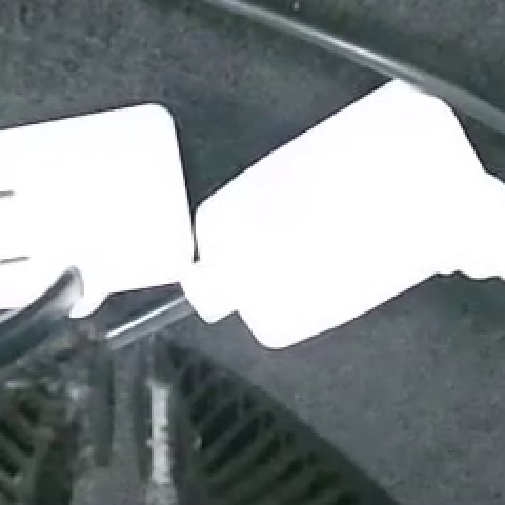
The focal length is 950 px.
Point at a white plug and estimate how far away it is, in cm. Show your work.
Location: (354, 238)
Endpoints: (362, 98), (391, 300)
Size in pixels = sqrt((391 - 362)^2 + (300 - 98)^2) = 204 px
Physical size: about 3.6 cm
Distance from the camera = focal length * physical size / size in pixels = 950 * 3.6 / 204 = 16.8 cm
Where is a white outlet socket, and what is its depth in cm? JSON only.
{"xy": [41, 234], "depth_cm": 16.5}
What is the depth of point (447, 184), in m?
0.154
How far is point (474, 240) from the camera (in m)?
0.150
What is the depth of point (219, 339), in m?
0.194
